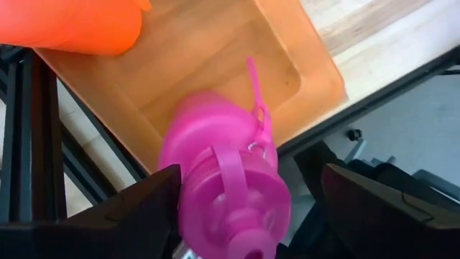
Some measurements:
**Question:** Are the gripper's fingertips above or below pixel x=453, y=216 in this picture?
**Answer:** Above.

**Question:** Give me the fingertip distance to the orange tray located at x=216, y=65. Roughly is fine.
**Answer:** 17 centimetres.

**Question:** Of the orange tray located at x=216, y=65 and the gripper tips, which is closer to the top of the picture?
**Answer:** The orange tray located at x=216, y=65.

